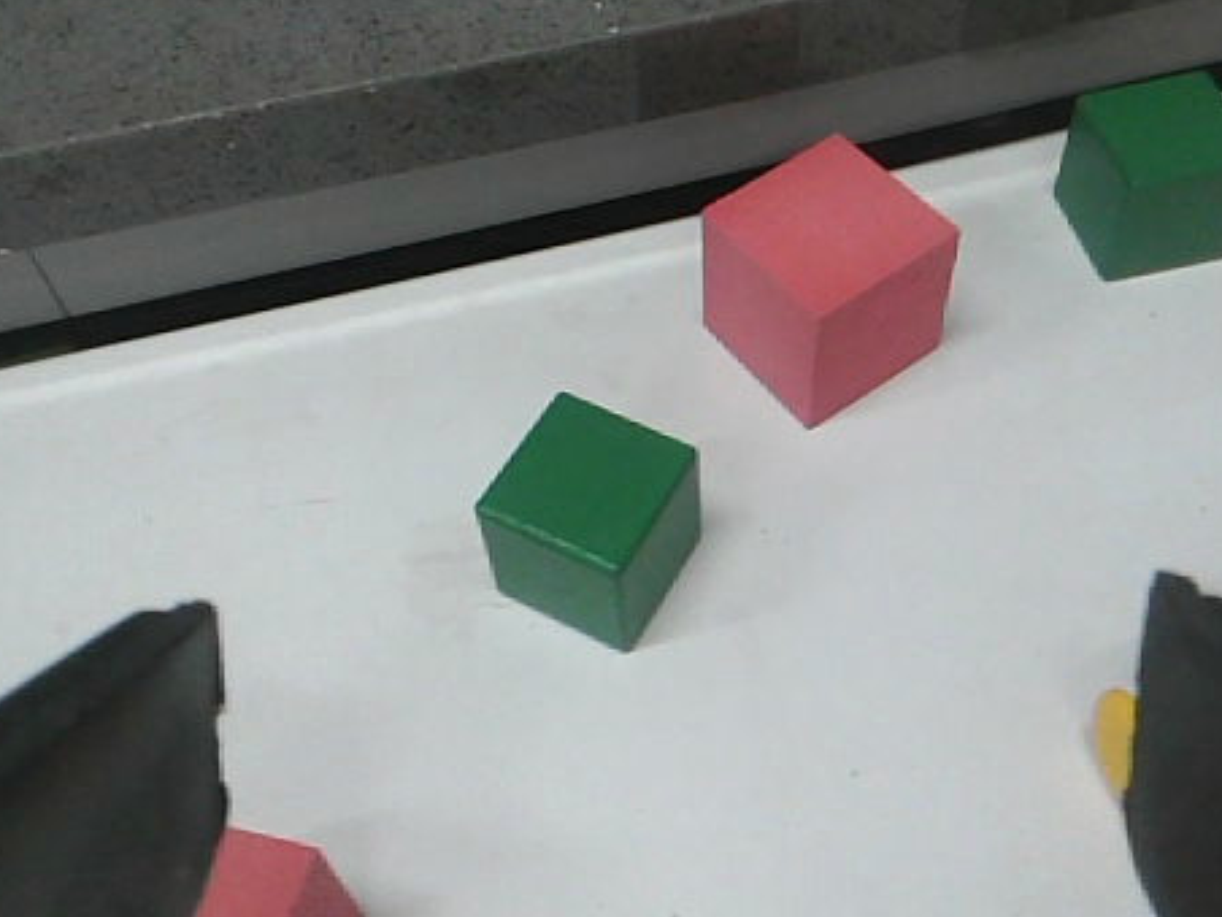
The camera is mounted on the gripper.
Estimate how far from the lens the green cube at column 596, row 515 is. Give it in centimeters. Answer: About 37.9 centimeters.
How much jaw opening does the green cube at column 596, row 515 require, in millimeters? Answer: Probably around 65 millimeters.
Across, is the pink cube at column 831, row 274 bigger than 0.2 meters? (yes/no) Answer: no
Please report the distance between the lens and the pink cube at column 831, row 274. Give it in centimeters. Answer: Maybe 41.8 centimeters.
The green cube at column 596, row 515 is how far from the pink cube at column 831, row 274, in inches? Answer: The distance is about 4.3 inches.
